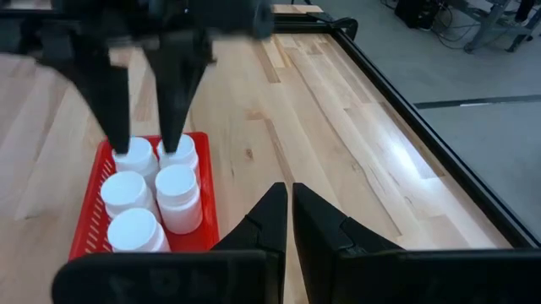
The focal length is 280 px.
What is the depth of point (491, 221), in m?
0.34
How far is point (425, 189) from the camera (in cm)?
36.8
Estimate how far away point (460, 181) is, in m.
0.38
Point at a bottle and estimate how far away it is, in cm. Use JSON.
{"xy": [177, 188], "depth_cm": 24.2}
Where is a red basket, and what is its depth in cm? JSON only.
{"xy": [90, 241], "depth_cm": 23.6}
